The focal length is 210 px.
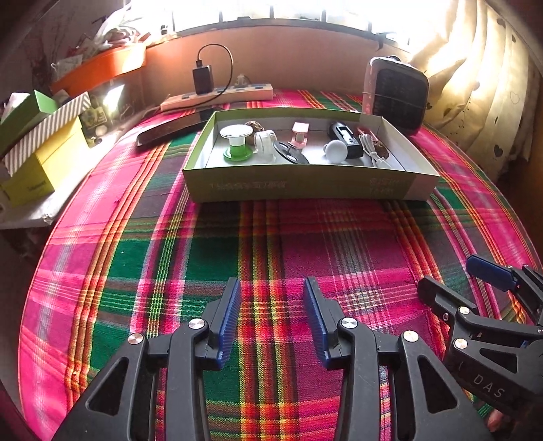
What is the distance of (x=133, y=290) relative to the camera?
0.123 metres

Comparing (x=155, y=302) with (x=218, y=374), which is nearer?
(x=218, y=374)

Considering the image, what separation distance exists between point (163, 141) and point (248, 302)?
26.9cm

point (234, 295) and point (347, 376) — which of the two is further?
point (234, 295)

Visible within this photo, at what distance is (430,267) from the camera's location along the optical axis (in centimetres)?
13.2

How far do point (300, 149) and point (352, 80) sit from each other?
1.478 feet

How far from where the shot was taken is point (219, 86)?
1.558 ft

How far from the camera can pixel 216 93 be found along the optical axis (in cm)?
36.5

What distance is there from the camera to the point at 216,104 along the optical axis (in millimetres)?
378

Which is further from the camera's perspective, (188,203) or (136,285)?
(188,203)

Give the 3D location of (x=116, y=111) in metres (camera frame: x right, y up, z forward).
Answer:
(-0.390, 0.301, 0.355)

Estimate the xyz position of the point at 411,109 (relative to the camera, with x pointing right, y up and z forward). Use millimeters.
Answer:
(233, 202, 245)

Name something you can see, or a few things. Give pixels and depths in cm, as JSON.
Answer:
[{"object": "shallow green-and-white cardboard box", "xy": [305, 187], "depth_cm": 16.4}, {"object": "small heater", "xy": [395, 95], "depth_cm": 23.9}, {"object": "green-and-white spool", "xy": [236, 142], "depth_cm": 20.2}, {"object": "pink clip", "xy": [299, 134], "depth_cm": 21.7}, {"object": "white ball", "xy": [336, 151], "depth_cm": 20.1}, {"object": "power strip", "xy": [222, 99], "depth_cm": 37.3}]

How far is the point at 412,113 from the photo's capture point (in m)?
0.249

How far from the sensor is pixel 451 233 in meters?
0.153

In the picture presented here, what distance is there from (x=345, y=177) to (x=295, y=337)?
12.3 cm

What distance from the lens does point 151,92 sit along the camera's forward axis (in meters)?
0.453

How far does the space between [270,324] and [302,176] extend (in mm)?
108
